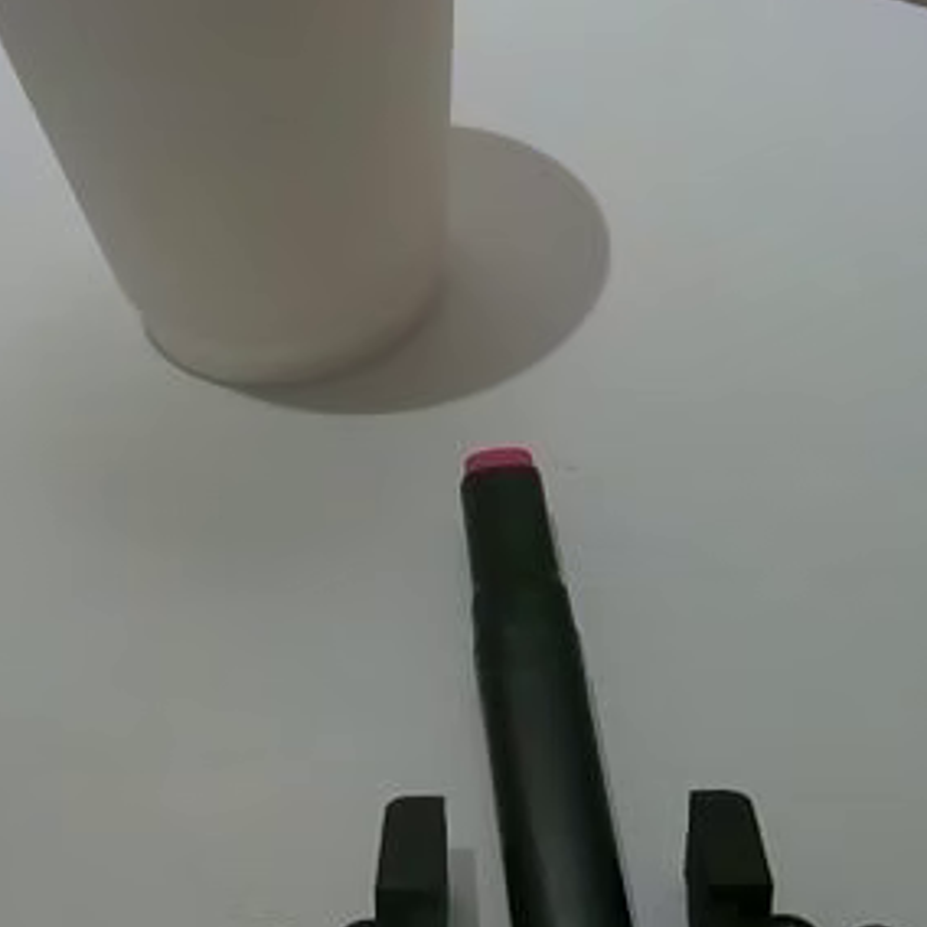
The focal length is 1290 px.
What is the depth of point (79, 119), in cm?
20.0
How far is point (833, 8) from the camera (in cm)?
32.3
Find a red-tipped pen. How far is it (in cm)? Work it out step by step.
Pixel: (543, 768)
Edge pixels: (492, 790), (602, 772)
Size in the image = √((602 − 492)² + (790 − 772)²) = 111 px
Actual size ≈ 1.6 cm
Depth = focal length × actual size ÷ size in the image = 1290 × 1.6 ÷ 111 = 18.6 cm
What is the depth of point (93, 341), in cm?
25.6
